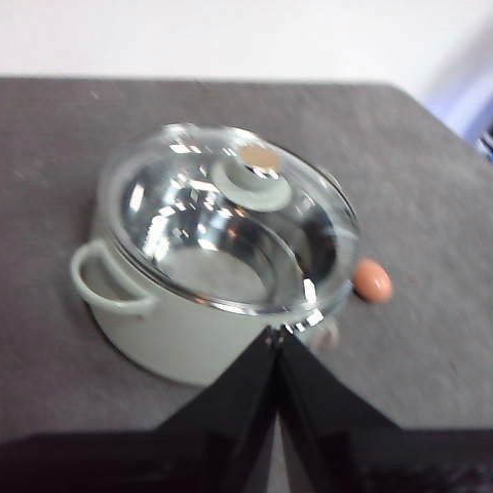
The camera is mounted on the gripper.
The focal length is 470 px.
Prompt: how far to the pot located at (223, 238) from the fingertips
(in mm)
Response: About 401 mm.

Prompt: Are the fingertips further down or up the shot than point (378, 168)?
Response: Down.

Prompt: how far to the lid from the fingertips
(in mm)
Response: About 383 mm.

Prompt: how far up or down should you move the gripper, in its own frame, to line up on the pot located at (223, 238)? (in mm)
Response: Down by 104 mm.

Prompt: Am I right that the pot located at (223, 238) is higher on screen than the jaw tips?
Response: Yes.

